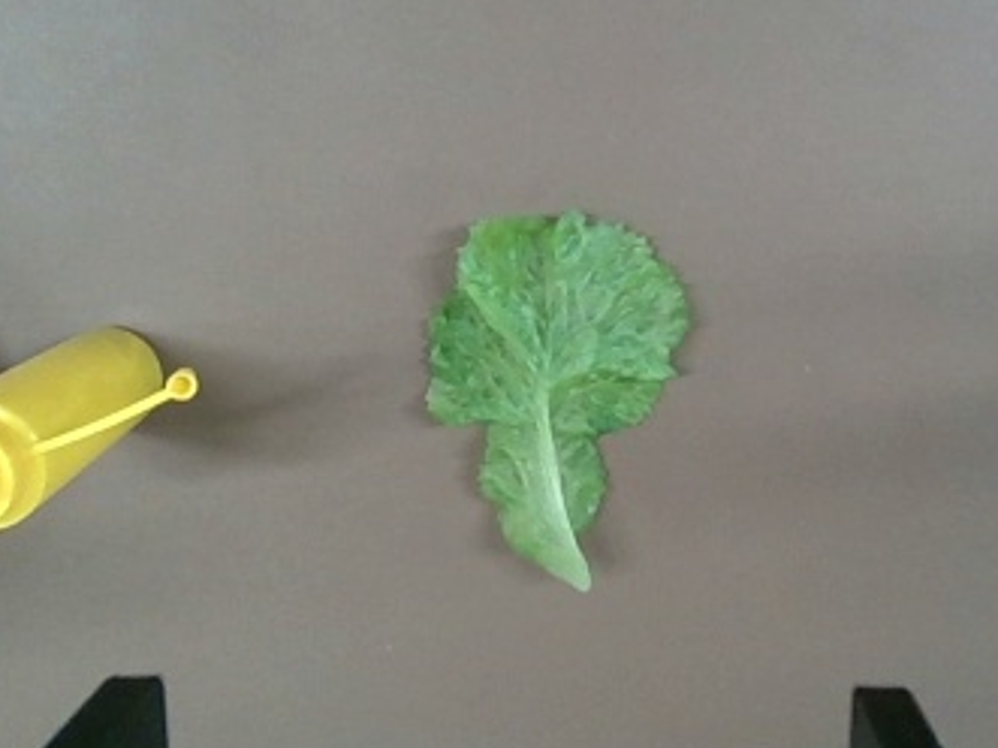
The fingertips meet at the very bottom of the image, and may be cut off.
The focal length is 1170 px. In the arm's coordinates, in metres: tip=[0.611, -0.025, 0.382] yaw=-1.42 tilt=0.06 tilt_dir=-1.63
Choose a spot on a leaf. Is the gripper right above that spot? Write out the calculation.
Leaf: pixel (559, 330)
Spot straight below the gripper: (517, 318)
Gap right in the picture: about 0.019 m
Gap up in the picture: about -0.006 m
Picture right, in the arm's axes = (cos(yaw), sin(yaw)) = (cos(-1.42), sin(-1.42)) = (0.150, -0.989)
Picture up, in the arm's axes = (-sin(yaw), cos(yaw)) = (0.989, 0.150)
Move = gap right * picture right + gap up * picture up = 0.019 * (0.150, -0.989) + (-0.006) * (0.989, 0.150) = (-0.003, -0.020) m
Target = tip + move = (0.611, -0.025) + (-0.003, -0.020) = (0.608, -0.045) m
Length of the move = sqrt((-0.003)^2 + (-0.020)^2) = 0.02022 m
Lined up (within 0.02 m)? 0.02022 >= 0.02, so no
